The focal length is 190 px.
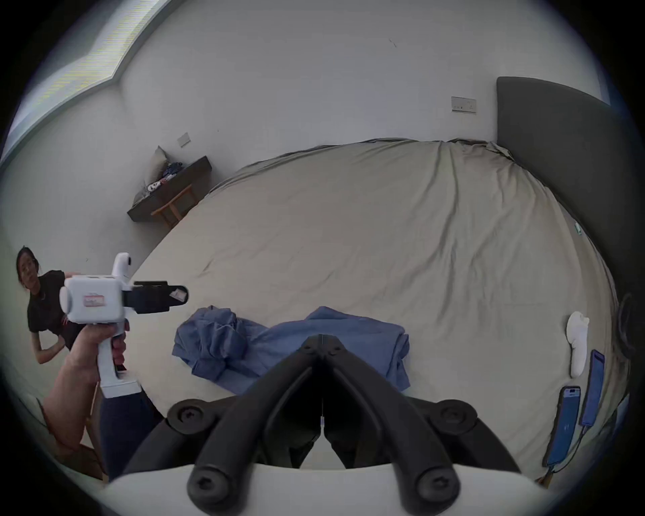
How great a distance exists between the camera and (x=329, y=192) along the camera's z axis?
2.122 ft

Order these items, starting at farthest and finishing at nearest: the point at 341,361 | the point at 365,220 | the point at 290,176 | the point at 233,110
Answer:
the point at 233,110, the point at 290,176, the point at 365,220, the point at 341,361

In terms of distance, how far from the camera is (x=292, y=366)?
7.6cm

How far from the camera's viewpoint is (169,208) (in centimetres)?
113.0

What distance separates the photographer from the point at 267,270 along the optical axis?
0.446 meters

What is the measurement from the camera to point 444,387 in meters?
0.193

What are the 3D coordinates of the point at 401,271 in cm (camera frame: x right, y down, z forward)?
(15.4, 2.6, 35.2)

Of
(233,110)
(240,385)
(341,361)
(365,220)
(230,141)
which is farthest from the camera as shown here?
(230,141)

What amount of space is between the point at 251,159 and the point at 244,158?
0.068 meters

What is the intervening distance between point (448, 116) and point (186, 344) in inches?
60.22

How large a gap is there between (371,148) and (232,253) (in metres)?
0.913

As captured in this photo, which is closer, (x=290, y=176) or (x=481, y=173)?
(x=481, y=173)

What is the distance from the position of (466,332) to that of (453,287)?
8.9 centimetres

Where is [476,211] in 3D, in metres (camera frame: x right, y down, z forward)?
(0.432, -0.132, 0.410)

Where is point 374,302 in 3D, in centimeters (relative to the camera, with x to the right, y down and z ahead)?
(9.1, 7.7, 32.3)

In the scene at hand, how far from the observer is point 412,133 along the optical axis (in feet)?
3.134

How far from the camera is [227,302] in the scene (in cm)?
40.5

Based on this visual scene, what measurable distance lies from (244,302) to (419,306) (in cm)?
35.2

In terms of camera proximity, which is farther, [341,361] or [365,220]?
[365,220]

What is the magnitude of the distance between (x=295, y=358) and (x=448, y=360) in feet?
0.866

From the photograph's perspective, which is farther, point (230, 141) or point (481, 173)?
point (230, 141)

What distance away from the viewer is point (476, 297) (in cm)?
26.7

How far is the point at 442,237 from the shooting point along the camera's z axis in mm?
383
